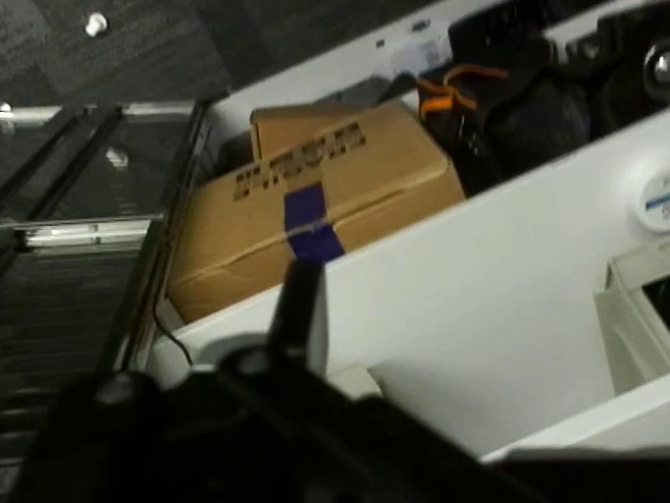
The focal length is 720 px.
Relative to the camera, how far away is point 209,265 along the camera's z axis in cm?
80.7

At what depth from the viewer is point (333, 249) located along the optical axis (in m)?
0.798

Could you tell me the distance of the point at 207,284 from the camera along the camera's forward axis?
0.795 meters

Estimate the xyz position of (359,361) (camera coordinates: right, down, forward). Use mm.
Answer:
(26, 112, 732)

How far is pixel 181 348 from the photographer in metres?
0.717

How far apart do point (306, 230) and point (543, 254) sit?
0.255 metres

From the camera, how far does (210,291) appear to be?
2.614ft

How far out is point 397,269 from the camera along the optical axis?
69.8 centimetres

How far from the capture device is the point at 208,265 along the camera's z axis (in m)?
0.807

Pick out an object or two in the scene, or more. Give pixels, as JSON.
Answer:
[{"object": "brown cardboard carton", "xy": [369, 182]}]

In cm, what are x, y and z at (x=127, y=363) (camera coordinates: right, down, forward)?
(-17.9, 9.7, 64.3)

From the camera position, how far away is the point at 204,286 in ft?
2.610
